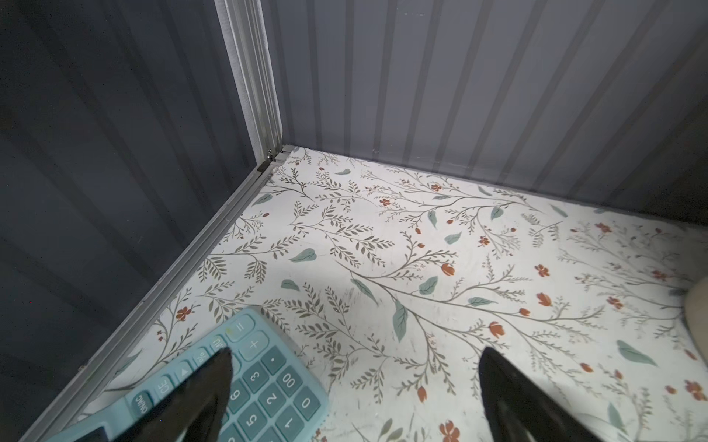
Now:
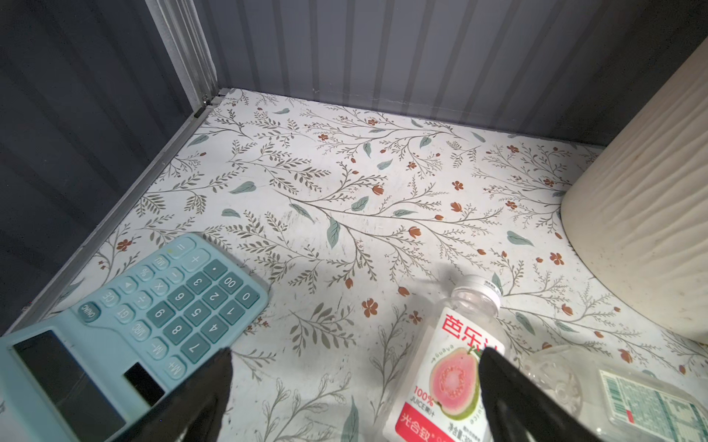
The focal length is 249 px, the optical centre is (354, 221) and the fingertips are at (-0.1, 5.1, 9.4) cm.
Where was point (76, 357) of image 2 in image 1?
out of view
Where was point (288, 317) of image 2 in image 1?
[350, 434]
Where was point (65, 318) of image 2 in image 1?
[118, 411]
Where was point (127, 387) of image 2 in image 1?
out of view
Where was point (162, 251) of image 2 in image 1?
[221, 329]
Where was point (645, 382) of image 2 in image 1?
out of view
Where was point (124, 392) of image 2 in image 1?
out of view
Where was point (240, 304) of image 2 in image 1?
[300, 413]
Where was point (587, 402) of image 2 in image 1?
out of view
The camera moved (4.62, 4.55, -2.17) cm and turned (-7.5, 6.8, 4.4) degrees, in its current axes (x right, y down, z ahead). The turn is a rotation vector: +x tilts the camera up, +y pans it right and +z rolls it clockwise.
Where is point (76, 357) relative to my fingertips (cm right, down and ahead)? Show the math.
Match in image 1: out of view, so can't triangulate
Depth ≈ 17.7 cm
Right of the camera ≈ -19.8 cm
Down from the camera ≈ 9.1 cm
From the fingertips = (right, down, depth) - fingertips = (-19.8, 9.1, 17.7) - (-0.1, 5.1, 9.4) = (-19.7, 4.0, 8.3) cm
Between the fingers? no
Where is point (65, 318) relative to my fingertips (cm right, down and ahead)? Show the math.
Match in image 1: (118, 411)
Lens distortion: small
With the camera's turn undone = (118, 411) rotated by (7.5, -6.8, -4.4) degrees = (98, 401)
Shift in y = 401 - 318 = 83 px
Pixels from centre = 401 - 221 = 180 px
Depth = (focal length · move down - pixels from centre · move ahead) / shift = (249 · 4.55 - 180 · (-2.17)) / 83 = (1132.95 - (-390.6)) / 83 = 1523.55 / 83 = 18.4 cm
Right of the camera ≈ -21.4 cm
Down from the camera ≈ 6.7 cm
From the fingertips = (right, down, depth) - fingertips = (-21.4, 6.7, 18.4) - (-0.1, 5.1, 9.4) = (-21.3, 1.6, 9.0) cm
Between the fingers? no
